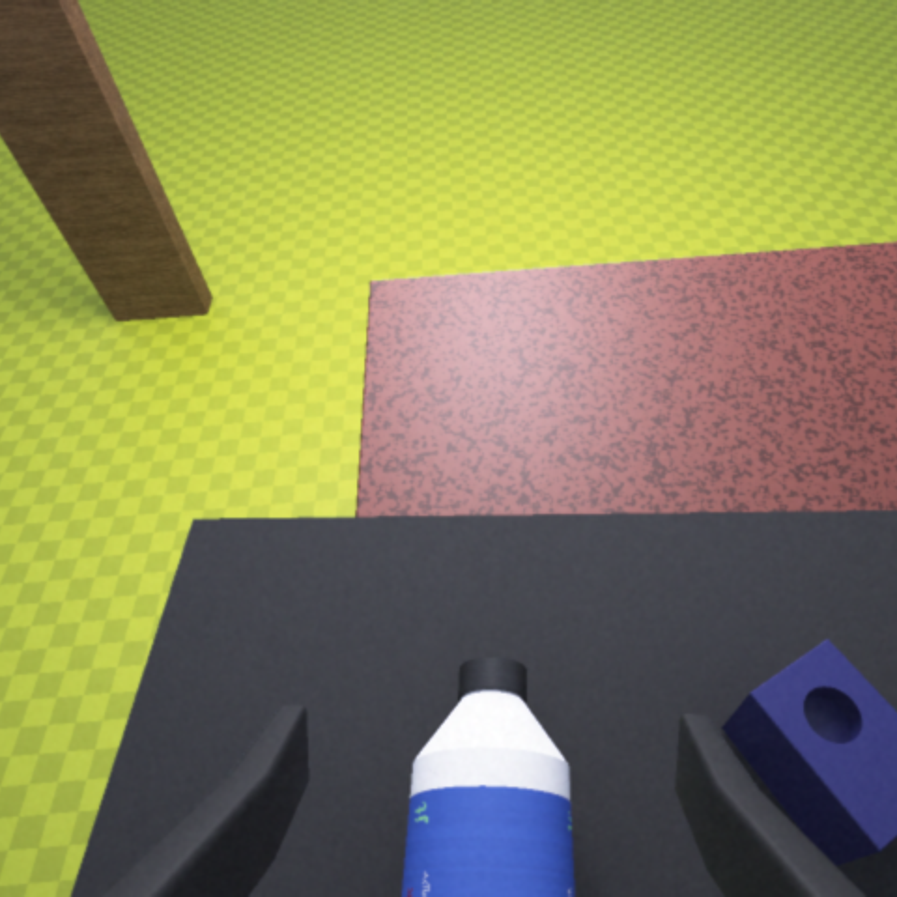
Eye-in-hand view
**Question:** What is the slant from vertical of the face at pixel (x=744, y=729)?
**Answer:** Roughly 0°

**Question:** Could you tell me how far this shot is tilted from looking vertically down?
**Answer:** Roughly 38°

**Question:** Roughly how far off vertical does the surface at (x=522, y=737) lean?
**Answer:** Roughly 45°

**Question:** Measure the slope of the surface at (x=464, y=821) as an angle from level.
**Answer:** Roughly 14°

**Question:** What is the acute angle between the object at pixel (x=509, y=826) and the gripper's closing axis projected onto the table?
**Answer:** Roughly 90°

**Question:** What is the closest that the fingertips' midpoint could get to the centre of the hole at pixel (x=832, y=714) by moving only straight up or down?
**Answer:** Roughly 138mm

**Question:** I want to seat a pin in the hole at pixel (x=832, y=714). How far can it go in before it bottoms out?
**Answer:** Roughly 13mm

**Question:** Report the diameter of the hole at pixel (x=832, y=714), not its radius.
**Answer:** Roughly 22mm

